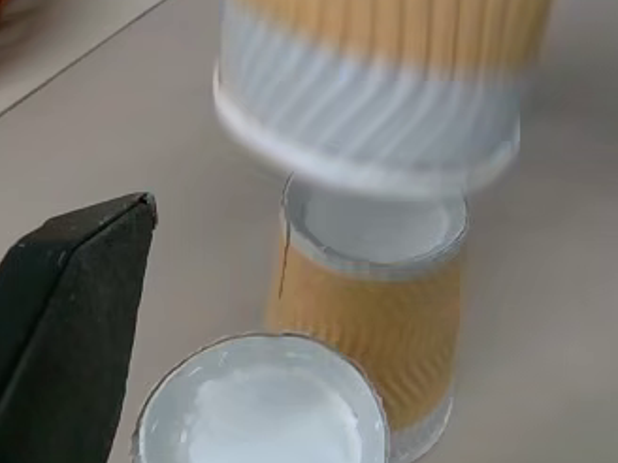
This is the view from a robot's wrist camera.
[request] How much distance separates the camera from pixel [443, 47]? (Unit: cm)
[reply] about 13.5 centimeters
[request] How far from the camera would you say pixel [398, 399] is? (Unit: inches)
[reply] about 8.7 inches
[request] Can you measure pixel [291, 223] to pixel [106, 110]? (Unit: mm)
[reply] about 191 millimeters
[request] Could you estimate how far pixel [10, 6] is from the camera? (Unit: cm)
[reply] about 42.6 centimeters
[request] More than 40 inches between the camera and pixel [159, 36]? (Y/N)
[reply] N
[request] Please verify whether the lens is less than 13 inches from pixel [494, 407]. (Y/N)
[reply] Y
